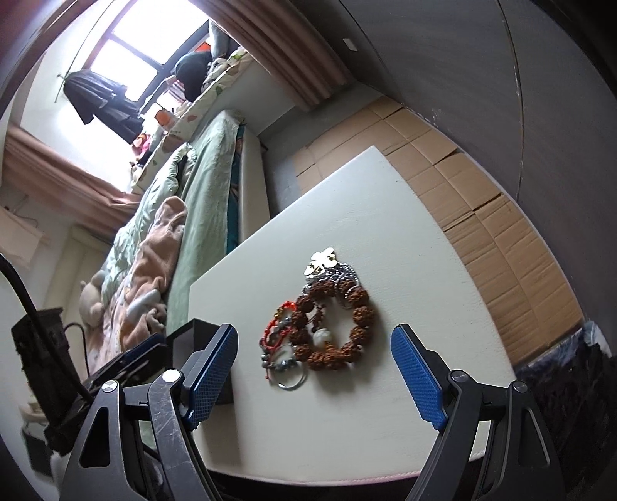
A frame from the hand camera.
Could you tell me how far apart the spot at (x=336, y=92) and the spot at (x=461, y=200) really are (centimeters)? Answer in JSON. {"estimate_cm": 131.4}
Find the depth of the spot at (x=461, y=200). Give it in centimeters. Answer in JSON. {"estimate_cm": 61.6}
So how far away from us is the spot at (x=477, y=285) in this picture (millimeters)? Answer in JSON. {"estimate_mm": 510}
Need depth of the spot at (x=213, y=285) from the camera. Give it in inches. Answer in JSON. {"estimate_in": 15.8}
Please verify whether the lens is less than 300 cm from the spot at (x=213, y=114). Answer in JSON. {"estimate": true}
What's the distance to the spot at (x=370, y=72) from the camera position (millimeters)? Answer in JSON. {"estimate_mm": 948}
